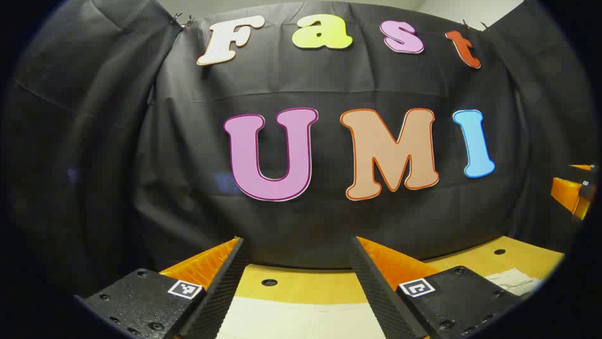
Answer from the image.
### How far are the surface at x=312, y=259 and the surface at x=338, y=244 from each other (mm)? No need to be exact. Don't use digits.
One hundred twenty-six millimetres.

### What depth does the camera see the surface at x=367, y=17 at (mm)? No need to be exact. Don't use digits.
Six hundred seventy-six millimetres.

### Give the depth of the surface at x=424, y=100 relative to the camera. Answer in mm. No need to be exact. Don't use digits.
Six hundred fifty-four millimetres.

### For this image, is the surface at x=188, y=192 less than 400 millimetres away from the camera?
No.

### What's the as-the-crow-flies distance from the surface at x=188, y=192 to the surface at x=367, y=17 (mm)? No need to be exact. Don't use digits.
One thousand two hundred twenty-four millimetres.

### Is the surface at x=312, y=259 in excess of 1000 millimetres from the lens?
No.

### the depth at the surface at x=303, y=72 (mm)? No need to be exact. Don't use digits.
Six hundred ninety millimetres.

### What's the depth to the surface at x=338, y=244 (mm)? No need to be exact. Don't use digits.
Six hundred ninety-seven millimetres.

